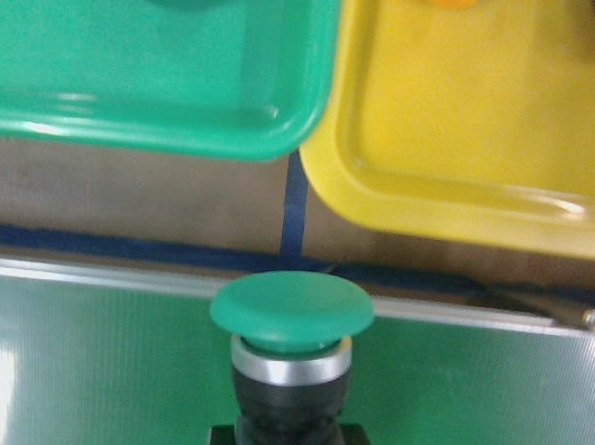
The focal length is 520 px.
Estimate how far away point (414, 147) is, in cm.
22.8
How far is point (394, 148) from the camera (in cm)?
22.8
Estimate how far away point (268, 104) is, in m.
0.212
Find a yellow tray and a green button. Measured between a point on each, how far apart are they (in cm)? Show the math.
Yellow tray: pixel (460, 131), depth ≈ 22.7 cm
Green button: pixel (287, 313), depth ≈ 12.7 cm
Offset across the image ≈ 10.9 cm
Depth offset = 22.7 − 12.7 = 10.0 cm
Distance = √(offset across the image² + depth offset²) = √(10.9² + 10.0²) = 14.8 cm
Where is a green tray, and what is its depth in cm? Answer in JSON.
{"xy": [201, 77], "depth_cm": 21.7}
